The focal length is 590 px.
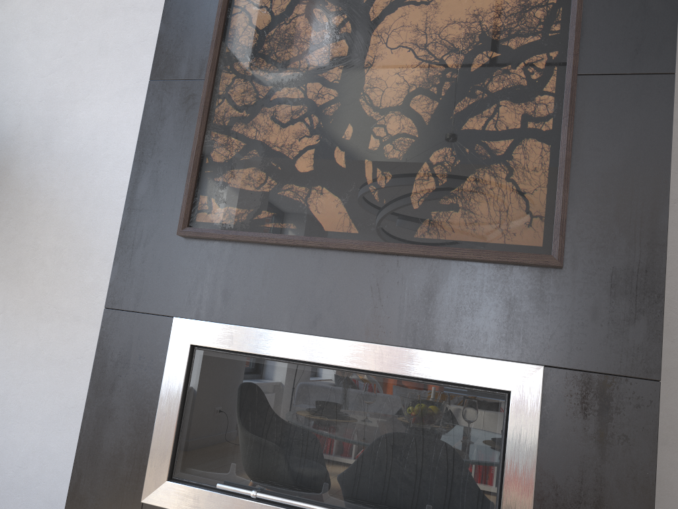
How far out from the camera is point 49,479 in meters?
2.08

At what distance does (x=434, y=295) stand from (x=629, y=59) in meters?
0.76

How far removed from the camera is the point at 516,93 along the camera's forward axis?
1506 millimetres

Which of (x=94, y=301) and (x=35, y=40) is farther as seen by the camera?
(x=35, y=40)

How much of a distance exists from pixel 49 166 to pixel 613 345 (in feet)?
6.96

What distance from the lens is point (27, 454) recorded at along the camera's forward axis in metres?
2.12

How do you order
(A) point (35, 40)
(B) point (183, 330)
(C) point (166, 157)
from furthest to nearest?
(A) point (35, 40)
(C) point (166, 157)
(B) point (183, 330)

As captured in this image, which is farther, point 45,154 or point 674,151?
point 45,154

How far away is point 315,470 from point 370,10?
4.15 ft

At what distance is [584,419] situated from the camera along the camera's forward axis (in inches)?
52.5

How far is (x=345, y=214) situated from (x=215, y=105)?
21.7 inches

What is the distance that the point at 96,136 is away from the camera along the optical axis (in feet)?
7.58

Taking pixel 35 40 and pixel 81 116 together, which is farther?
pixel 35 40

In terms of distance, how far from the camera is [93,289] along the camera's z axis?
7.14ft

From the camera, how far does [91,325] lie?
215 centimetres

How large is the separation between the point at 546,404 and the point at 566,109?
72 cm

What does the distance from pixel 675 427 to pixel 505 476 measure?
55 centimetres

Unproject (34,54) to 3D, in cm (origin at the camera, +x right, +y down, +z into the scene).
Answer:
(-129, -85, 249)

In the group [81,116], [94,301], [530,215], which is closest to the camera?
[530,215]

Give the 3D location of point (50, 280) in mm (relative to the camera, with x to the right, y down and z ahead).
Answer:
(-1100, 97, 2241)

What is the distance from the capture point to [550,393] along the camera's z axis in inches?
53.7

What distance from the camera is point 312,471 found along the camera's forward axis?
4.93 feet

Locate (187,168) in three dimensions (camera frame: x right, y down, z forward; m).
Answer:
(-0.46, -0.26, 1.77)
